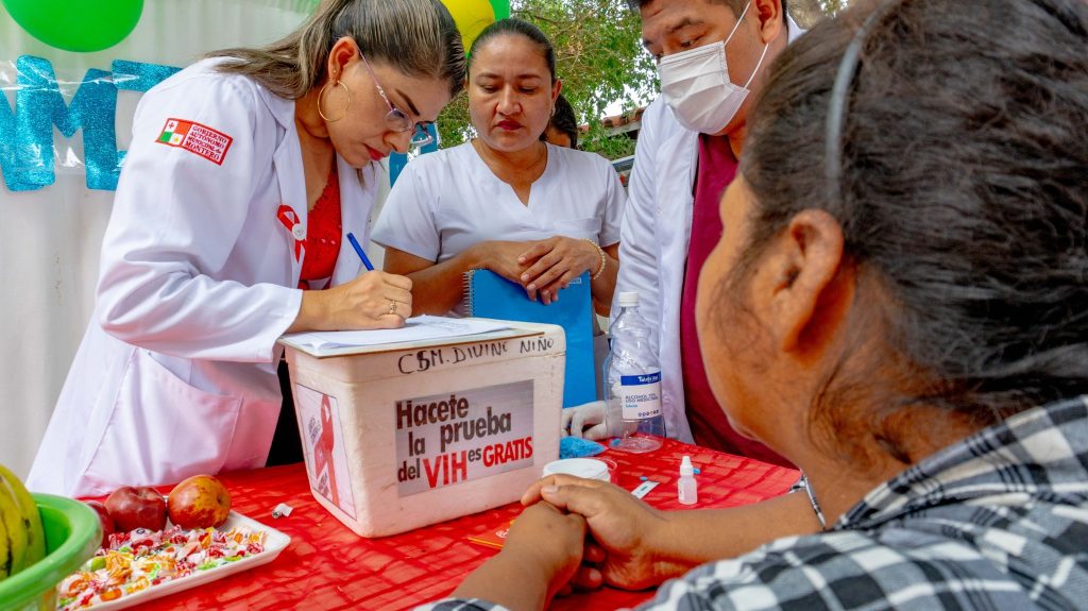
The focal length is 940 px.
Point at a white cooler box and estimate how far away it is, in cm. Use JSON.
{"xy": [428, 424], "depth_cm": 101.3}
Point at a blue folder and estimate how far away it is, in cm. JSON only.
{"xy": [556, 314], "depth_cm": 168.9}
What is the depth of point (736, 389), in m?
0.747
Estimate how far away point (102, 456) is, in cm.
124.1
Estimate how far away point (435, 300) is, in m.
1.784
